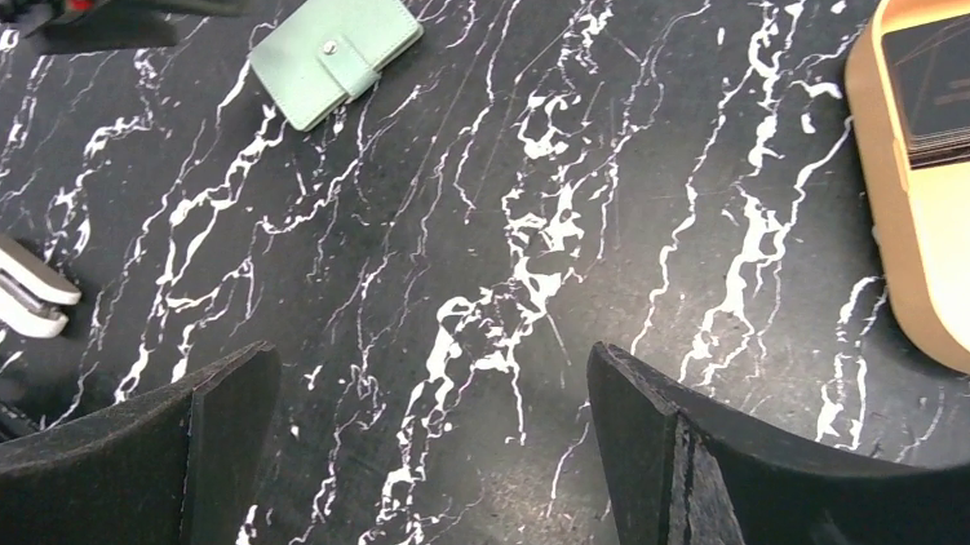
With the least rotation, the arm should get the tan tray located at <939, 204> off the edge of the image. Should the camera yaw right or left?
left
In standard image coordinates, is the x value of the tan tray located at <939, 204> greater than half the image width?
yes
